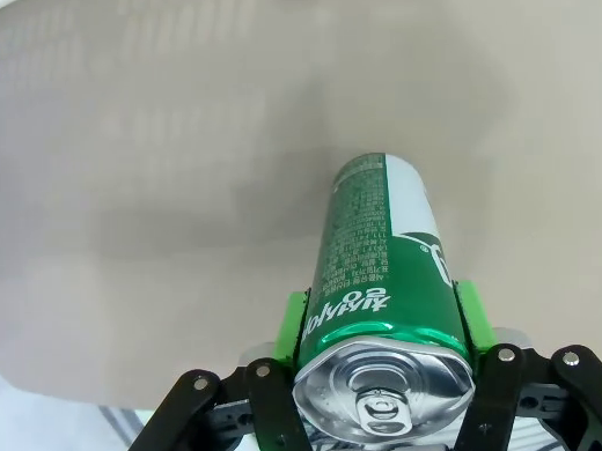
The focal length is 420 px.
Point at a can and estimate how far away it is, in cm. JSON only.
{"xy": [384, 376], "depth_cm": 10.8}
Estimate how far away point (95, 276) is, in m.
0.26
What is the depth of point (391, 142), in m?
0.23
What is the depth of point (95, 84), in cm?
20.5
